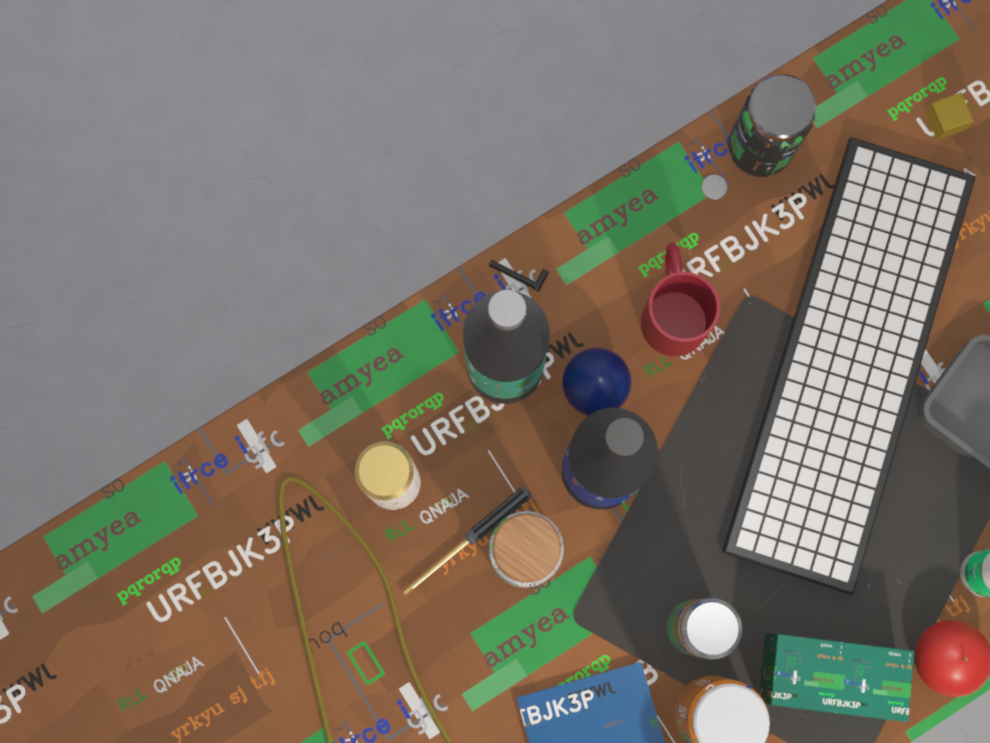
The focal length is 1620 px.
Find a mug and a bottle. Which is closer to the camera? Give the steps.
Mug: pixel (679, 309), depth ≈ 160.0 cm
Bottle: pixel (506, 345), depth ≈ 136.5 cm
Compare the depths: 136.5 < 160.0
Closer: bottle
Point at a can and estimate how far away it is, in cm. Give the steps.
Location: (388, 475)
Endpoints: (368, 496), (409, 455)
Size in pixels = sqrt((409 - 368)^2 + (496 - 455)^2) = 58 px
Actual size ≈ 5.2 cm
Depth = focal length * actual size / size in pixels = 1620 * 5.2 / 58 = 145.2 cm
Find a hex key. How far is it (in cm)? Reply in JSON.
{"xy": [520, 277], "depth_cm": 160.2}
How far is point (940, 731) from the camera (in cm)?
214.0
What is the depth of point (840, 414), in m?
1.569
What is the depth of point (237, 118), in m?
2.267
